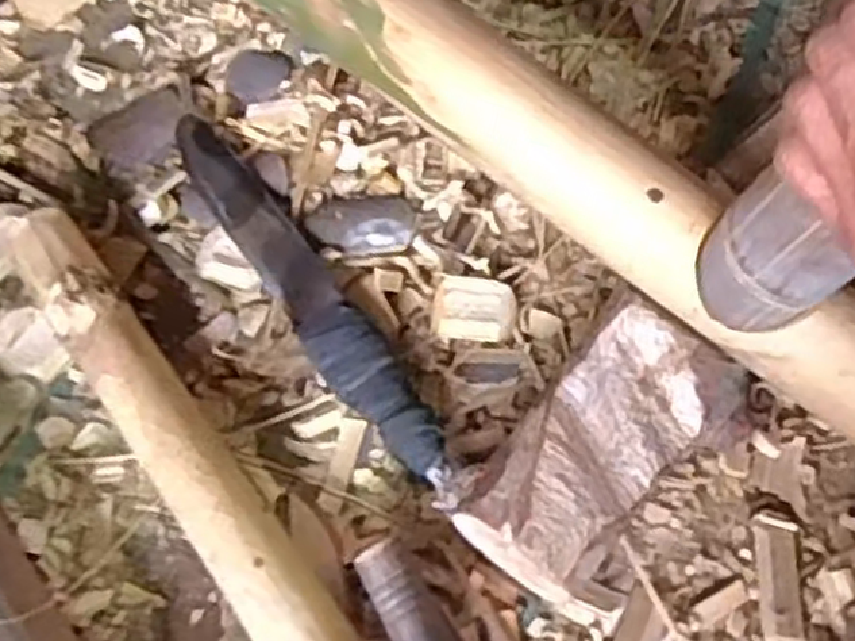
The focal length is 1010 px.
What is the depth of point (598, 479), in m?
0.471
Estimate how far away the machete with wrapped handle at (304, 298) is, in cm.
56.0
